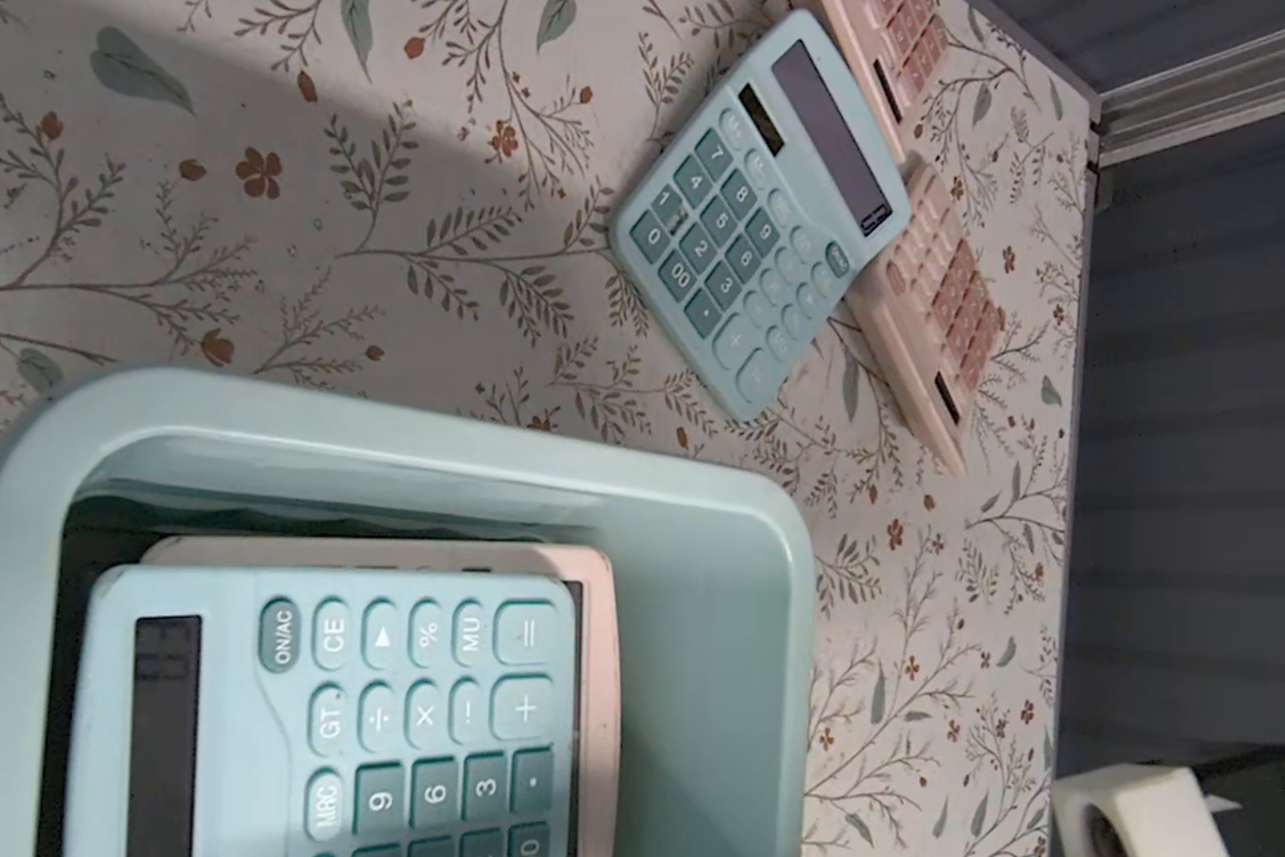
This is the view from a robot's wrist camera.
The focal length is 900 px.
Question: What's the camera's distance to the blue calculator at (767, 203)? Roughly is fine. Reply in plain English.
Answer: That's 43 centimeters.

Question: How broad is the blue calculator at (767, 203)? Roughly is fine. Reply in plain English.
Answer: Best guess: 15 centimeters.

